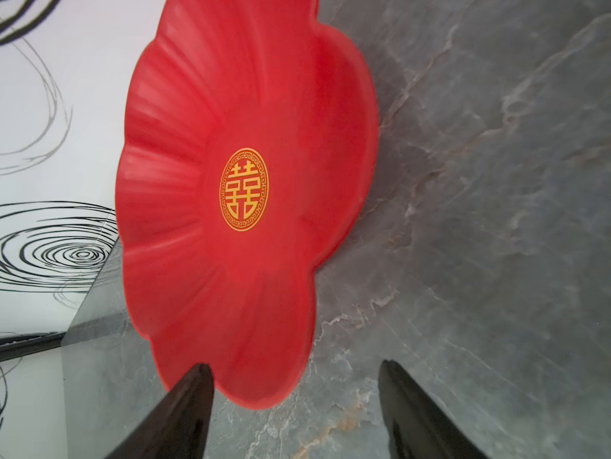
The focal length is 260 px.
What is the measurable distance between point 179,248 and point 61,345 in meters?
0.72

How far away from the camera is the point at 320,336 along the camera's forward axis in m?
0.15

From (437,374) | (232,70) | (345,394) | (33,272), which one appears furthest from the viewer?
(33,272)

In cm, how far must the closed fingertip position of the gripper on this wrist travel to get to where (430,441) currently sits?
4.8

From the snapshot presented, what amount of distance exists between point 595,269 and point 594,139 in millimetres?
40

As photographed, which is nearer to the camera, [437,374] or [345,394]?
[437,374]

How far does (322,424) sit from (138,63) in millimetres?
276

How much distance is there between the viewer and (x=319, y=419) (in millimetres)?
153

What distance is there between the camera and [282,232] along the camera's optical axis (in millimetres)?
172

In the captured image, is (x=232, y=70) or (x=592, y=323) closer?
(x=592, y=323)

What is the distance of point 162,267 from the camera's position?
0.728 ft

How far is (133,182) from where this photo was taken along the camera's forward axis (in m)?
0.23

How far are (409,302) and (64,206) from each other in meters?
0.46

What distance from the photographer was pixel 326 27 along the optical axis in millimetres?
94

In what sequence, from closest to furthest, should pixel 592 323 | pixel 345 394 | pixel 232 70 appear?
pixel 592 323
pixel 345 394
pixel 232 70

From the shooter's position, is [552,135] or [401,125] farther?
[401,125]

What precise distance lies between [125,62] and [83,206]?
23.5 cm

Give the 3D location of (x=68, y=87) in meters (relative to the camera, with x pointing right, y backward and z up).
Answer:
(-0.227, -0.234, 0.127)

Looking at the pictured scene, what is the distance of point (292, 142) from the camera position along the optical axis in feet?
0.55

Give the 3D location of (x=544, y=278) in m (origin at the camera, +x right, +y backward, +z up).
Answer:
(0.085, -0.096, -0.016)

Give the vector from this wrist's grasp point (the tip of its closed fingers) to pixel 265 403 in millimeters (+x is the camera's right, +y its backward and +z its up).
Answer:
(-12, -13, -19)

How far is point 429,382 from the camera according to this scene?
0.12 meters

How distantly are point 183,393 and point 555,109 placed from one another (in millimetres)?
151

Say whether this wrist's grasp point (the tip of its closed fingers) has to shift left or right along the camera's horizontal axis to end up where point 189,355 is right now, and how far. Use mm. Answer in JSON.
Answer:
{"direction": "left", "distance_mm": 73}

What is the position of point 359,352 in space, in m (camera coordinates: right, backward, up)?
(0.028, -0.138, -0.061)

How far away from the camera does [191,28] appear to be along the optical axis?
0.569ft

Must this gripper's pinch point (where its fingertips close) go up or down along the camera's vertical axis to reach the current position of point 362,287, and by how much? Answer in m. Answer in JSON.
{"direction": "up", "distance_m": 0.021}
